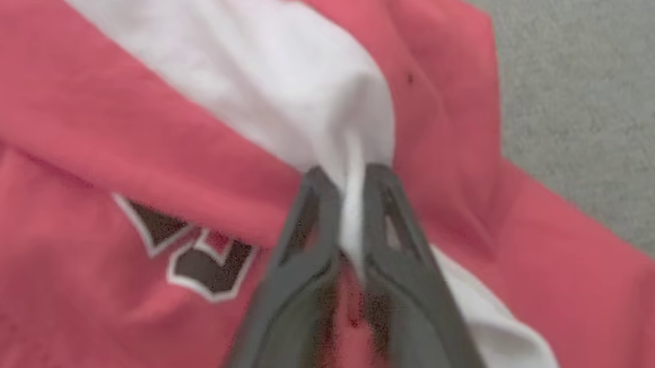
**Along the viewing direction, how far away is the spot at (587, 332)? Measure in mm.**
95

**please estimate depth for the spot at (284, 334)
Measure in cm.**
6.9

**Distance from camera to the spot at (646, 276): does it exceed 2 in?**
yes

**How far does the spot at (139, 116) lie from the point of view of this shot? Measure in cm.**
9.8

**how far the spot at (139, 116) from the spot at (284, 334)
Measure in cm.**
5.0

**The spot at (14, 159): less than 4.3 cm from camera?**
no

